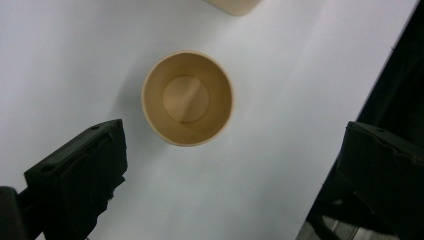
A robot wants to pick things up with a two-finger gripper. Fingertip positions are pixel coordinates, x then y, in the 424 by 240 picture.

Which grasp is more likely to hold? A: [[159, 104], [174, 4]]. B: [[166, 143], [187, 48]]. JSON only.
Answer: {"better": "B", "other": "finger_hits_object"}

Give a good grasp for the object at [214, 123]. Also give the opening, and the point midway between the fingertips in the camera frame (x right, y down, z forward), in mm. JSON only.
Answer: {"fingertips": [[185, 48], [191, 148]], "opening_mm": 90, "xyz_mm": [-21, -19, 195]}

